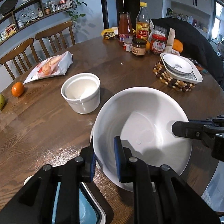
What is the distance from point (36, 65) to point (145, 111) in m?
0.585

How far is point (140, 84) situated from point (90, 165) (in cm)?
26.7

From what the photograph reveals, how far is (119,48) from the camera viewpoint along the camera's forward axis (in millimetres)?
437

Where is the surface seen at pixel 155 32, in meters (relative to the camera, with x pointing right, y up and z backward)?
(0.230, 0.407, -0.398)

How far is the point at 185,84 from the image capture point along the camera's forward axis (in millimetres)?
252

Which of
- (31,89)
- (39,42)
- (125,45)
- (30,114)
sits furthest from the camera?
(39,42)

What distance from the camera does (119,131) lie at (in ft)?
0.442

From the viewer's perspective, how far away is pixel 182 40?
357 mm

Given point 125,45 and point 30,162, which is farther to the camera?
point 125,45

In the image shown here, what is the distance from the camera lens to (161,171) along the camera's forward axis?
6.3 centimetres

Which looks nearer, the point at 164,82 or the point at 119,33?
the point at 164,82

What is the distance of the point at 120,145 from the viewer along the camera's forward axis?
98 millimetres

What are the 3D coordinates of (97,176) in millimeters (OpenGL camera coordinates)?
(-25, -117, -165)

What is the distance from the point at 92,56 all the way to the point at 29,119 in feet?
1.116

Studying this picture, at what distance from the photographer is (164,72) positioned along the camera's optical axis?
0.923ft

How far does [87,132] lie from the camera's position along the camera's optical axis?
8.47 inches

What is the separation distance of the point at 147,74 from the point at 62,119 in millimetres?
285
